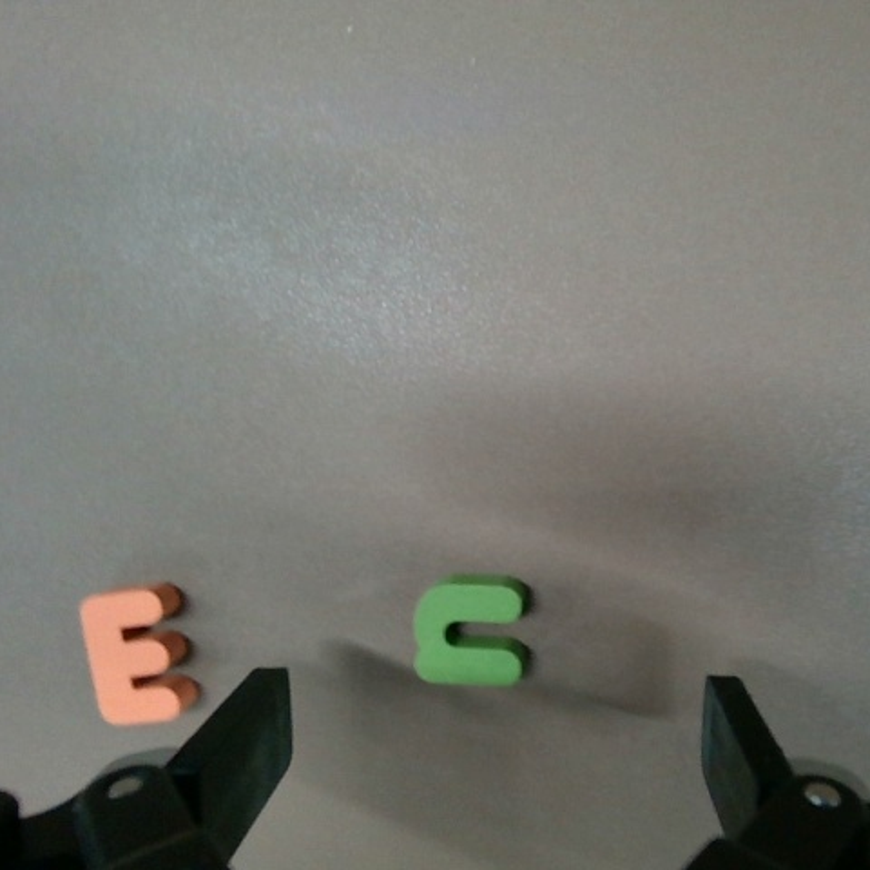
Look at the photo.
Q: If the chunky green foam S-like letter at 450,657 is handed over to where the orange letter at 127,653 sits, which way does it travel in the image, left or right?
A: Left.
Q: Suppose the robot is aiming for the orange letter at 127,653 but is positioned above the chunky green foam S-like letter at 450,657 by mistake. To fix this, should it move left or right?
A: Left.
